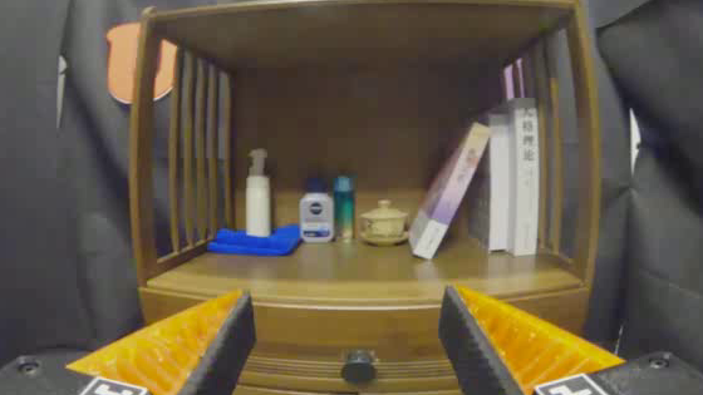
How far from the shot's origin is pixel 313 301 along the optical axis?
43.5 centimetres

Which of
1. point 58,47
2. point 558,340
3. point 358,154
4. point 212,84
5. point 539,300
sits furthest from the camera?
point 58,47

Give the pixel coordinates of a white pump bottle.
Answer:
[257,193]

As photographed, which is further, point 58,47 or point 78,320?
point 78,320

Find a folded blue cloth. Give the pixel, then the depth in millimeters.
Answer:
(254, 242), 627 millimeters

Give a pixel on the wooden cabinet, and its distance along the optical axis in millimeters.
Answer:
[363,228], 698 millimeters

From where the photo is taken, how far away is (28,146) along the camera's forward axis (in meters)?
0.906

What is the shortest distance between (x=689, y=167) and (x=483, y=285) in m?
0.689

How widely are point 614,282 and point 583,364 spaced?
3.604 ft

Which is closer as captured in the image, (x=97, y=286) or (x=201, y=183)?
(x=201, y=183)

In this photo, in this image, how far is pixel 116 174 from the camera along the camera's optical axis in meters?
1.039

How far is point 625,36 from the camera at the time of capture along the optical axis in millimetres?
790

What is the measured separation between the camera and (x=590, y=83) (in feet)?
1.246

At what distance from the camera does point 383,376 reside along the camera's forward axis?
41.9 cm

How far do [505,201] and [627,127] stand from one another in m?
0.655

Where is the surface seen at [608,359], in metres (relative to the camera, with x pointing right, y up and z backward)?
(0.069, -0.055, -0.086)

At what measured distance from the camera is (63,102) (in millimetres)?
994

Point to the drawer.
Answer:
[357, 366]

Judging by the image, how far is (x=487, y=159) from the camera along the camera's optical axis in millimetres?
591

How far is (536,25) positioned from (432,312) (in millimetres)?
427

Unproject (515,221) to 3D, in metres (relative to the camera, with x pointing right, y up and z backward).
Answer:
(0.238, -0.047, -0.559)

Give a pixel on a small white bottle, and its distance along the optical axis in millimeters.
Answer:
(316, 213), 707 millimeters
